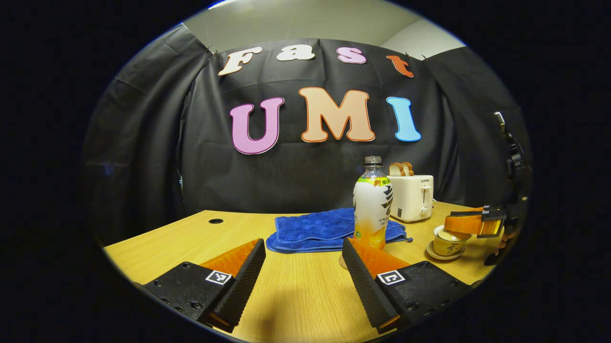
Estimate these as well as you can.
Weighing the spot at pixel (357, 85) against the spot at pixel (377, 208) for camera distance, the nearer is the spot at pixel (377, 208).
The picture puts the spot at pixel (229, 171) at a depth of 69cm.
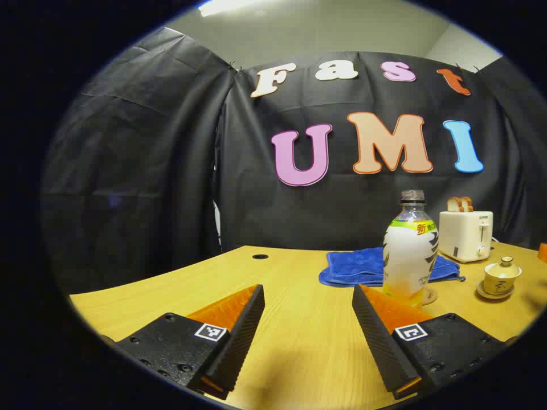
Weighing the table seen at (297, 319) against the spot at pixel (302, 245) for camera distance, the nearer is the table seen at (297, 319).
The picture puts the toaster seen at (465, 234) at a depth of 29cm.
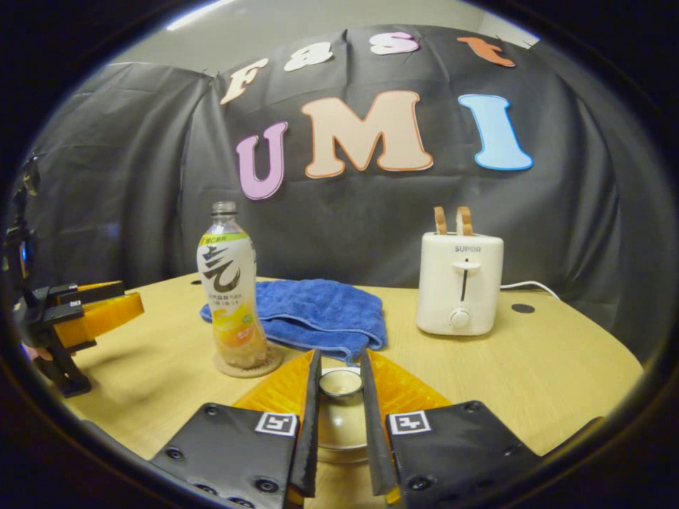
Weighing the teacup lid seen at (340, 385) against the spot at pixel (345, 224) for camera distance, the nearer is the teacup lid seen at (340, 385).
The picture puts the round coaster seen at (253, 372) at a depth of 23cm.
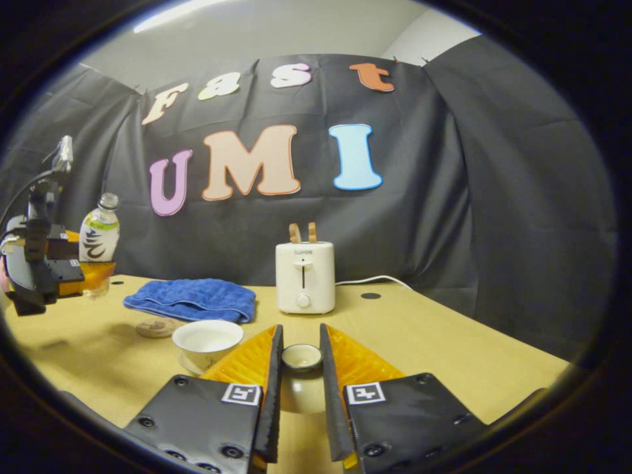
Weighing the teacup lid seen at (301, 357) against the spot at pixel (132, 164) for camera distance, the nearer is the teacup lid seen at (301, 357).
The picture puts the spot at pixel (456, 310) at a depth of 72cm.
